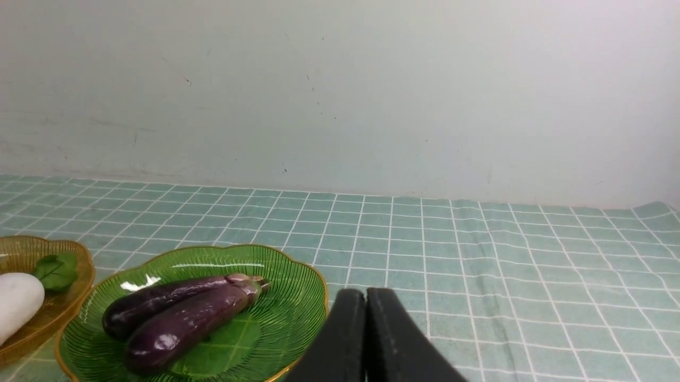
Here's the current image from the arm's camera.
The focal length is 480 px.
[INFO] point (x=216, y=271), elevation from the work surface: 26mm
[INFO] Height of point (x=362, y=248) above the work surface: 0mm
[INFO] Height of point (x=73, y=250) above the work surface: 39mm
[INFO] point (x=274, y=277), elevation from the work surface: 23mm
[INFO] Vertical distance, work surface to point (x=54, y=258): 36mm
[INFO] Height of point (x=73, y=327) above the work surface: 32mm
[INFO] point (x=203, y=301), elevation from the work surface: 39mm
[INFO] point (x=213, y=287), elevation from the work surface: 34mm
